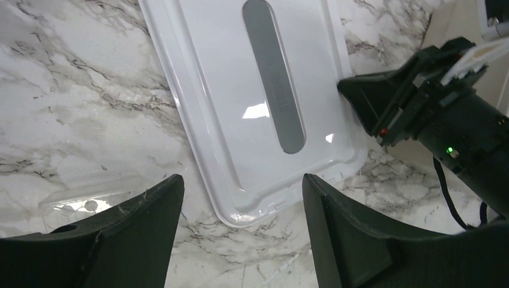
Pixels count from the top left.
[request] sideways offset the white lid at pixel (236, 79) vs gripper
[reply] 0.5 in to the left
[request] Give the lateral move that would center the gripper on the grey round-ended strip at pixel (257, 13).
[reply] 0.4 in to the right
[request] Report the distance the grey round-ended strip lies ahead of the fingertips along the gripper's heading.
[reply] 8.4 in
[request] In the approach direction, what's the distance between the fingertips and the white lid at pixel (236, 79)?
[reply] 6.0 in
